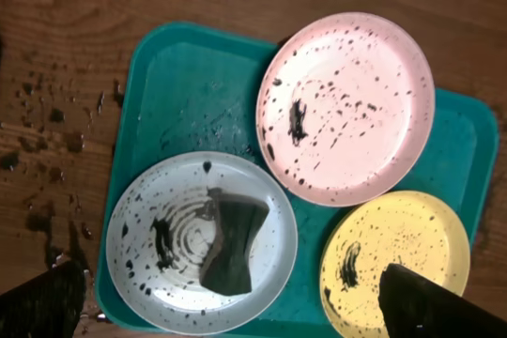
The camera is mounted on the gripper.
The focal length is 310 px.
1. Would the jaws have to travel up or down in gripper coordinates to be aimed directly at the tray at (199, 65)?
up
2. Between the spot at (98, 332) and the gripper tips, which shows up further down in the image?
the spot at (98, 332)
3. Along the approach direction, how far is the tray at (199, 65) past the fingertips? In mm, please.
about 239 mm
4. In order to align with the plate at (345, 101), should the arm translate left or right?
right
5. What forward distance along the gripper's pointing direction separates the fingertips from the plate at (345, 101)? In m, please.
about 0.24 m
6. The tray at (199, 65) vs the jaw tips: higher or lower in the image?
higher
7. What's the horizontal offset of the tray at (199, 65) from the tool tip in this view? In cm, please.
3 cm to the left
